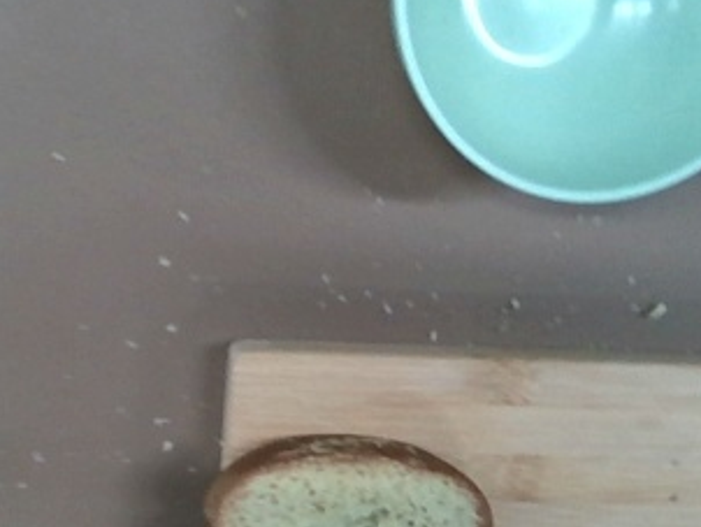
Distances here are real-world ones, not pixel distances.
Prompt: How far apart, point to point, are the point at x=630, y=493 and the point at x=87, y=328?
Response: 20.8 centimeters.

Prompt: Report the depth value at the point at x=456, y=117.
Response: 27.9 centimeters.

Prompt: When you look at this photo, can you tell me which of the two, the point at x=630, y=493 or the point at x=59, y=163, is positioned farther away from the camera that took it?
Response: The point at x=630, y=493.

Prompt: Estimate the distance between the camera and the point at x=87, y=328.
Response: 30.5 centimeters.

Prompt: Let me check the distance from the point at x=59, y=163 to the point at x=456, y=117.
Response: 12.7 centimeters.

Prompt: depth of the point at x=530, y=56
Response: 30.6 centimeters.

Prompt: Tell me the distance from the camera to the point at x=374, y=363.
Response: 31.5 centimeters.

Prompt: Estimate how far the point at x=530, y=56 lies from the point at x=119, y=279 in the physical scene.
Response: 15.2 centimeters.

